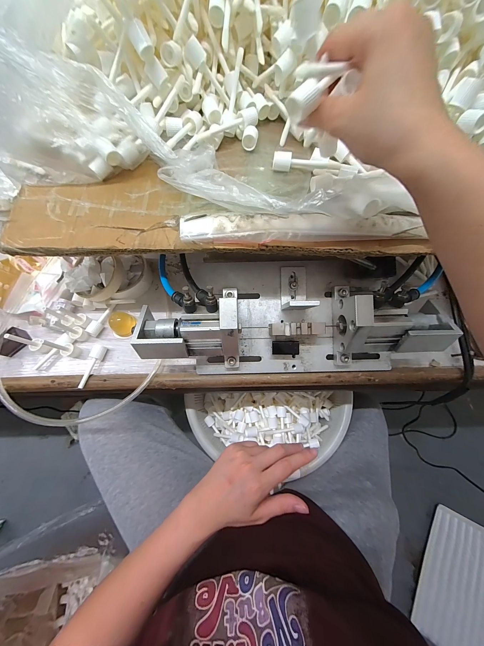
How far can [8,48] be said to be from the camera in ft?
0.633

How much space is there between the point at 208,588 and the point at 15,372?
0.387m

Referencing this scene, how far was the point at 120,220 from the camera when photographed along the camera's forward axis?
258mm

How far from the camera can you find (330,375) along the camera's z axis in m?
0.328

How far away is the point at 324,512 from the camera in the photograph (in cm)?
36.6

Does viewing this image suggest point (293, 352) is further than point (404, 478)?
No

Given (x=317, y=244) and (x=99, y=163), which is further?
(x=99, y=163)

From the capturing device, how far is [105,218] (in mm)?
261

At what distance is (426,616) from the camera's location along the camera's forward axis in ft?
2.504

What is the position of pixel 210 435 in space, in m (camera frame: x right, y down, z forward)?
(-0.068, 0.247, 0.493)

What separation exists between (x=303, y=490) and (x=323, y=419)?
16.7 cm

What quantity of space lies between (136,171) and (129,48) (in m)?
0.111

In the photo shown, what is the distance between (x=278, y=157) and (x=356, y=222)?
4.75 inches

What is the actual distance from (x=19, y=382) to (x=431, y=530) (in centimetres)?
137.6

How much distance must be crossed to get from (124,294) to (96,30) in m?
0.296

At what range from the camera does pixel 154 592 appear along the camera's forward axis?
0.240 m

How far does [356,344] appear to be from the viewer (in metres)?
0.273

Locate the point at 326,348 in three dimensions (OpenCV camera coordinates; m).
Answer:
(0.122, 0.037, 0.324)

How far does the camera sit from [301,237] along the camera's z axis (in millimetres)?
228

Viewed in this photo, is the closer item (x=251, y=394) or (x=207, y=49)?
(x=207, y=49)

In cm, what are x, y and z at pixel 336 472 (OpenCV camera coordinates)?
(17.7, 27.9, 42.0)

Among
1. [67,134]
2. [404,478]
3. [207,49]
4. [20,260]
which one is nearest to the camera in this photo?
[67,134]

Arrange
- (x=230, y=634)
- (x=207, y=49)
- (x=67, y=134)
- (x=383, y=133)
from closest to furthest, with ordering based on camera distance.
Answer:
(x=383, y=133) → (x=230, y=634) → (x=67, y=134) → (x=207, y=49)
